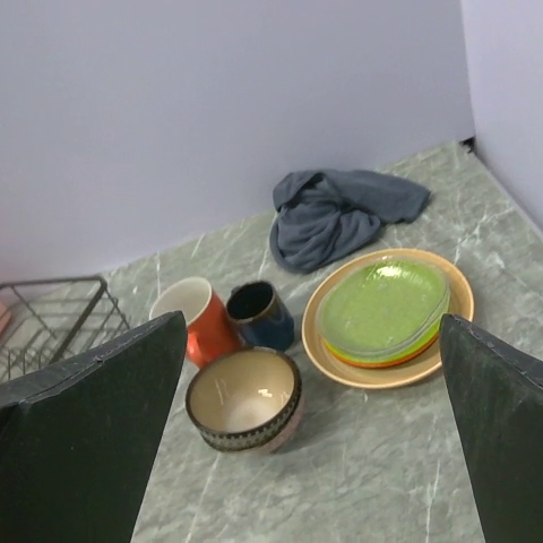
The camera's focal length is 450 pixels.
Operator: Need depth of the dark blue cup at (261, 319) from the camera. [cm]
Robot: about 50.1 cm
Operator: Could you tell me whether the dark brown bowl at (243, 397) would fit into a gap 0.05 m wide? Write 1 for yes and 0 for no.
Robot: 0
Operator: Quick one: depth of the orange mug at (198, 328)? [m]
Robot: about 0.499 m
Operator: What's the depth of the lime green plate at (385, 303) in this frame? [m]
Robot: about 0.508 m
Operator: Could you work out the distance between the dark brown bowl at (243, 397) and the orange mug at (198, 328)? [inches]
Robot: about 3.6 in
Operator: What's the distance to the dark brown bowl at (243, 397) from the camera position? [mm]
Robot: about 482 mm
